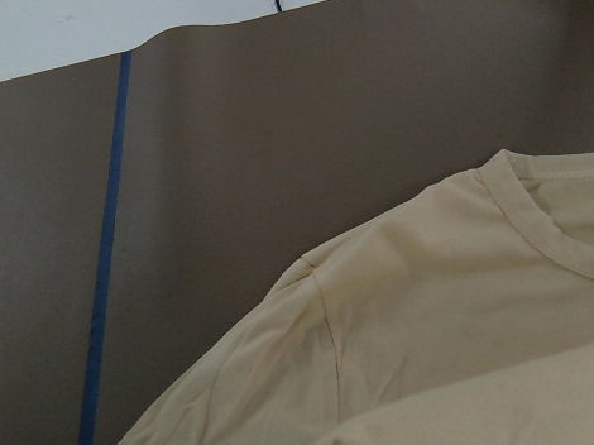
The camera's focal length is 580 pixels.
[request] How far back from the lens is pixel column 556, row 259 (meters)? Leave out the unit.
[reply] 0.329
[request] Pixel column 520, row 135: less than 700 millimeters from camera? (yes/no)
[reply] yes
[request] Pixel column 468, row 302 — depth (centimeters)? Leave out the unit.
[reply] 33.0
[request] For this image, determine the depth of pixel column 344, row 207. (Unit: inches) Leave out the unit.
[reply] 14.7
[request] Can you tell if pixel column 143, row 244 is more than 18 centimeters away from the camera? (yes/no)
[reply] yes
